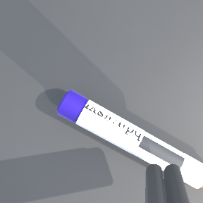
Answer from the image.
The spot at pixel [156, 5] appears at a camera distance of 138mm.
Looking through the camera, the marker near [138, 142] is about 122mm away.
The photo places the spot at pixel [118, 111] at a depth of 135mm.
The camera is separated from the spot at pixel [78, 132] by 135mm.
From the look of it, the spot at pixel [175, 31] is 137mm from the camera.
